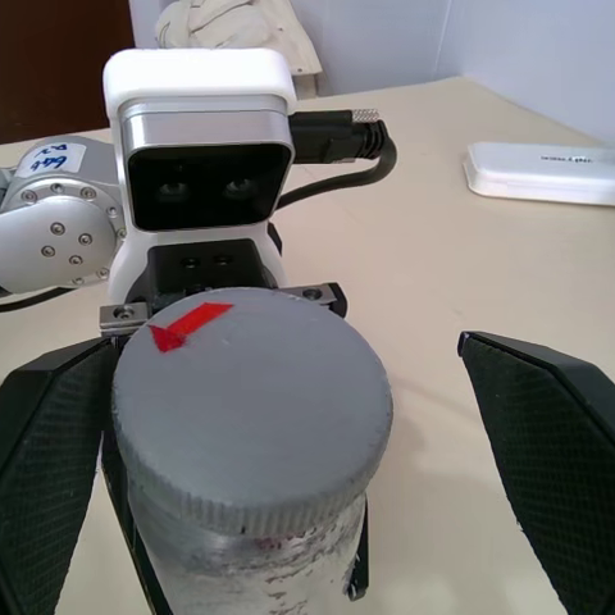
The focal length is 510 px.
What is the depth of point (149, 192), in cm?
13.2
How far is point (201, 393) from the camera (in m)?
0.083
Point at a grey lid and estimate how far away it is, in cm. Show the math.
Position in the image: (253, 428)
Edge pixels: (114, 412), (391, 412)
Span in pixels = 391 - 114 = 277 px
Physical span ≈ 4.5 cm
Distance from the camera = focal length · physical span / span in pixels = 510 · 4.5 / 277 = 8.3 cm
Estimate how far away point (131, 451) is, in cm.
7.8
